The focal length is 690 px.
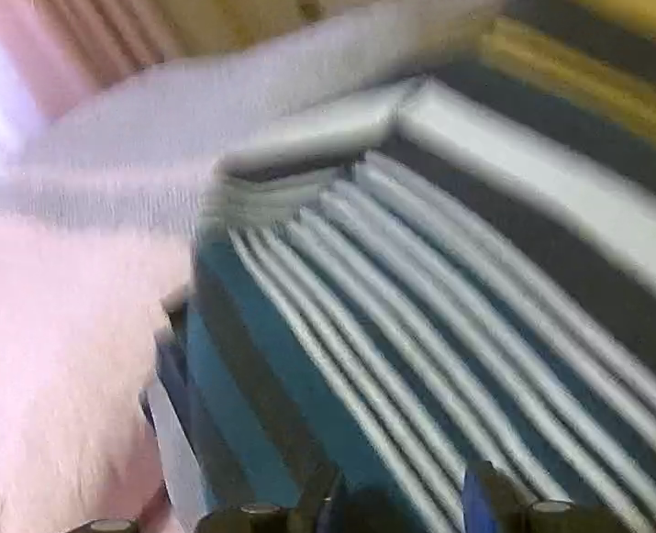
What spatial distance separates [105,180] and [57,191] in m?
0.096

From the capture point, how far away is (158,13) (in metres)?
1.605

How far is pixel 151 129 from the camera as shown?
2.689ft

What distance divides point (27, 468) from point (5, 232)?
1.352 feet

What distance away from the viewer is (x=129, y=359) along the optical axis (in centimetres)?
53.0

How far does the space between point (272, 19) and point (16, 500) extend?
1636mm

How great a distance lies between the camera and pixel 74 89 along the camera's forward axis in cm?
148.0

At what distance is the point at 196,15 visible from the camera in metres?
1.794

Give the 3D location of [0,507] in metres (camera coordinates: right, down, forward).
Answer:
(-0.266, 0.184, 0.472)

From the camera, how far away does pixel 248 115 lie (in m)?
0.717

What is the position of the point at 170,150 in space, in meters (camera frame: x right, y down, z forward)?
(-0.180, -0.131, 0.750)

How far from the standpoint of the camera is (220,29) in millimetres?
1853

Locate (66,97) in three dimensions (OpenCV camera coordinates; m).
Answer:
(-0.618, -0.398, 1.481)

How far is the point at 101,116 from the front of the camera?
960mm

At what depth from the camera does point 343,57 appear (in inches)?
28.17
